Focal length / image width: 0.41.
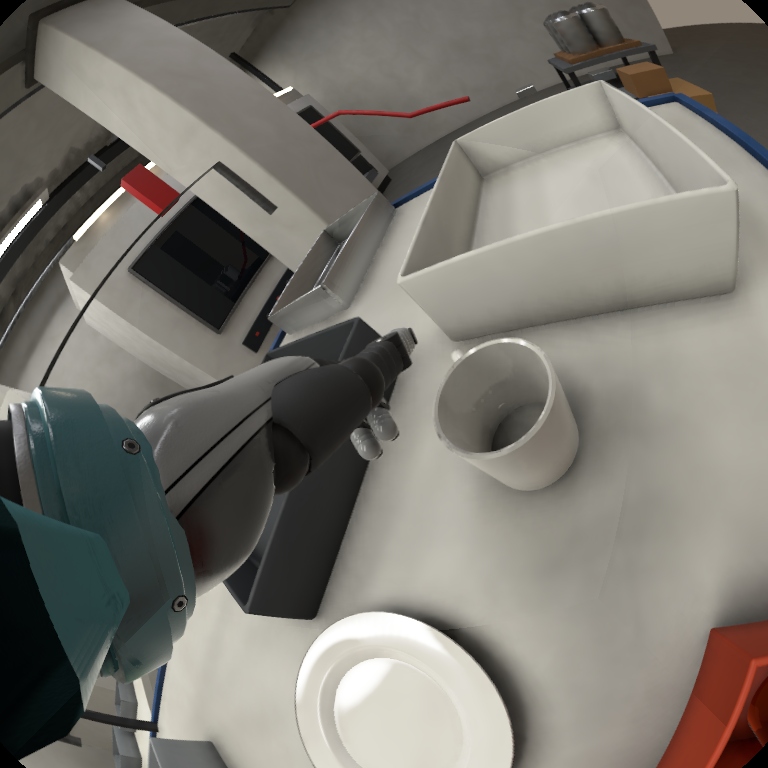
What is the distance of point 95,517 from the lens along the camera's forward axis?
0.029 meters

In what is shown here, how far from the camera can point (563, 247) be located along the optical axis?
0.205 metres

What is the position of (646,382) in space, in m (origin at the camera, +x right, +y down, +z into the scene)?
(0.210, -0.001, 0.192)

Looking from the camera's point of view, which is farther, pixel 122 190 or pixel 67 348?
pixel 67 348

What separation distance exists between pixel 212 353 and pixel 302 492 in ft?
9.955

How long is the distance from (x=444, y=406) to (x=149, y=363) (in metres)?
4.450

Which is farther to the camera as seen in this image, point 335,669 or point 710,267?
point 335,669

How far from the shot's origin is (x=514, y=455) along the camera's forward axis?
6.45 inches

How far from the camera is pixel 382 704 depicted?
179 mm

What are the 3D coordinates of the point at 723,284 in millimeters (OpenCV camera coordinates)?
(289, -85, 147)

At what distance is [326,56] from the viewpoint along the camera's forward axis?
340.4 centimetres

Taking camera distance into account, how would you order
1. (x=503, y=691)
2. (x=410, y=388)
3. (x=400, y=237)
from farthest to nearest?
(x=400, y=237), (x=410, y=388), (x=503, y=691)

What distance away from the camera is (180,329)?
259.6 centimetres

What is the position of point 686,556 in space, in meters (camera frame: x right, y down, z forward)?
(0.195, 0.111, 0.114)

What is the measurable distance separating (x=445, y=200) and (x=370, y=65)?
20.094ft

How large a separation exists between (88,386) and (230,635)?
527.1 centimetres

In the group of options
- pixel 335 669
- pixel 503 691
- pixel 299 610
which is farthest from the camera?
pixel 299 610

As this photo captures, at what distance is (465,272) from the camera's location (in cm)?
26.7

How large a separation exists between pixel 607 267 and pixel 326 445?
254 millimetres

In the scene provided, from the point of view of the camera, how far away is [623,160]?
29.2 cm

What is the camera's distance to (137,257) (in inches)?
87.70

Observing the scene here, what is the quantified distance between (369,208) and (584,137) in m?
0.522

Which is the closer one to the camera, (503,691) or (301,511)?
(503,691)
